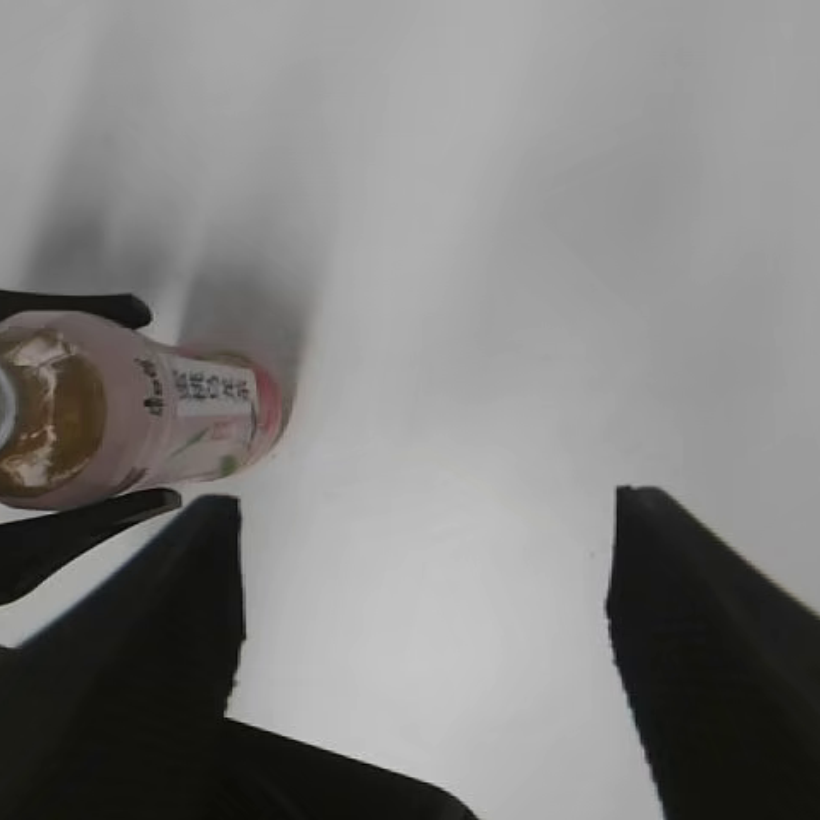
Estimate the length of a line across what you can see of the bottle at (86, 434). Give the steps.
Actual size ≈ 5.8 cm
Edges: (86, 313), (86, 504)
Size in the image = 504 - 313 = 191 px
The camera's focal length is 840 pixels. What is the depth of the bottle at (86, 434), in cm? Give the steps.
Distance = focal length · actual size / size in the image = 840 · 5.8 / 191 = 25.5 cm
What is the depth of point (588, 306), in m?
0.396
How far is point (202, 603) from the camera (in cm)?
10.2
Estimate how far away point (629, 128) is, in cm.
39.4
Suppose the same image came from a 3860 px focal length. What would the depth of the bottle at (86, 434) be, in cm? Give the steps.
Distance = focal length · actual size / size in the image = 3860 · 5.8 / 191 = 117.2 cm
